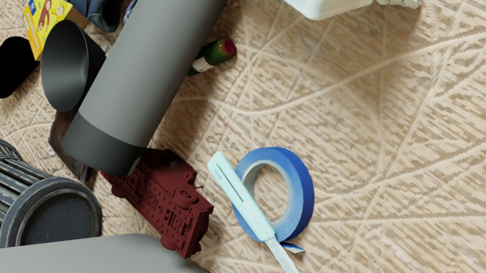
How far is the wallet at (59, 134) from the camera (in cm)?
84.5
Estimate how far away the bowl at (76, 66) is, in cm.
82.0
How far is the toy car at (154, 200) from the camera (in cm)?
67.3
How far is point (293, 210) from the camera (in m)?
0.58
